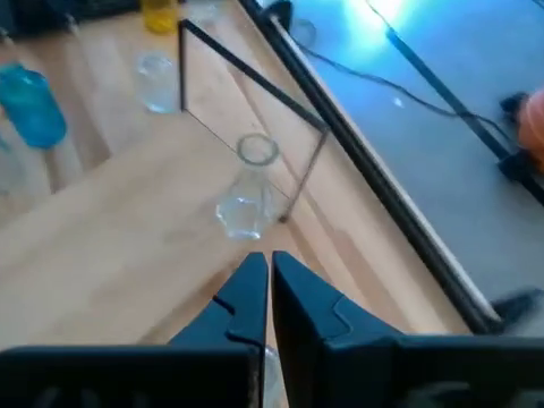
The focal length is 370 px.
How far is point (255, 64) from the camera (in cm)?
62.9
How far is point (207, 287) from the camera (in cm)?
43.3
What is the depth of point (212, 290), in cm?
43.3
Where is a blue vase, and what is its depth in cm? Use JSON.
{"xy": [24, 95], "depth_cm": 44.7}
